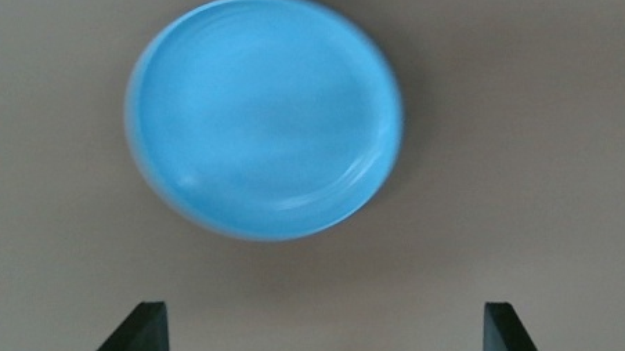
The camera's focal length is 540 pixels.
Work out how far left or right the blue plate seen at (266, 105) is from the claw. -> From here, 6.3 cm left.
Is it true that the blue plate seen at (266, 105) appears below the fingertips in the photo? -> No.
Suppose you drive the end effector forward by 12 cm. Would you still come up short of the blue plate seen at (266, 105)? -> yes
